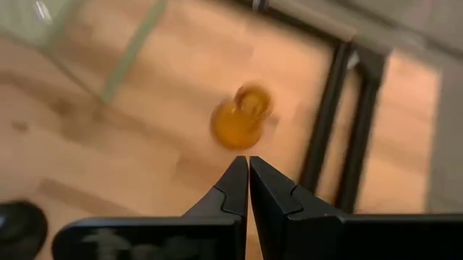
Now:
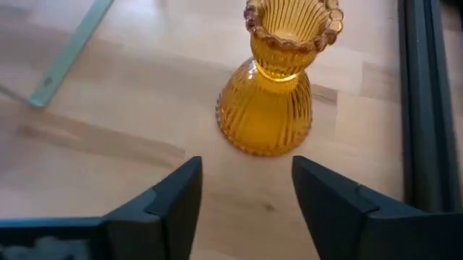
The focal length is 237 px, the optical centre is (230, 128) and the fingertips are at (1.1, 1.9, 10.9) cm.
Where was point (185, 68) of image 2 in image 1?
[196, 89]
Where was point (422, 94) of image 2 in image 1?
[321, 128]
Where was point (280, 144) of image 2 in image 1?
[242, 146]
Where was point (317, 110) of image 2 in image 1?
[265, 128]
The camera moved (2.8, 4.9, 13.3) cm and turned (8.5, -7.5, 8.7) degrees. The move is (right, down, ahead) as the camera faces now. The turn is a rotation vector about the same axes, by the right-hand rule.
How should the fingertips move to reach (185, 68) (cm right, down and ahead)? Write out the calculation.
In image 1: (196, 89)
Lens distortion: small
With the camera's turn undone = (196, 89) rotated by (-8.5, 7.5, -8.7) degrees = (225, 128)
Disparity in y = 128 − 68 = 60 px
Pixels from centre = 128 − 128 = 0 px
Depth = (focal length × move down − pixels from centre × move ahead) ÷ disparity = (237 × 4.9 − 0 × 13.3) ÷ 60 = (1161.3 − 0) ÷ 60 = 1161.3 ÷ 60 = 19.4 cm
Right of the camera = (x − centre x) × depth ÷ focal length = (185 − 230) × 19.4 ÷ 237 = -3.7 cm
Down from the camera = (y − centre y) × depth ÷ focal length = (68 − 128) × 19.4 ÷ 237 = -4.9 cm
Offset = (right, down, depth) − fingertips = (-3.7, -4.9, 19.4) − (1.1, 1.9, 10.9) = (-4.8, -6.8, 8.5) cm
Between the fingers? no
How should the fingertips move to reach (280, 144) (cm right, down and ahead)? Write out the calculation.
In image 1: (242, 146)
Lens distortion: small
With the camera's turn undone = (242, 146) rotated by (-8.5, 7.5, -8.7) degrees = (279, 178)
Disparity in y = 178 − 144 = 34 px
Pixels from centre = 178 − 128 = 50 px
Depth = (focal length × move down − pixels from centre × move ahead) ÷ disparity = (237 × 4.9 − 50 × 13.3) ÷ 34 = (1161.3 − 665) ÷ 34 = 496.3 ÷ 34 = 14.6 cm
Right of the camera = (x − centre x) × depth ÷ focal length = (280 − 230) × 14.6 ÷ 237 = 3.1 cm
Down from the camera = (y − centre y) × depth ÷ focal length = (144 − 128) × 14.6 ÷ 237 = 1.0 cm
Offset = (right, down, depth) − fingertips = (3.1, 1.0, 14.6) − (1.1, 1.9, 10.9) = (2.0, -0.9, 3.7) cm
Between the fingers? no
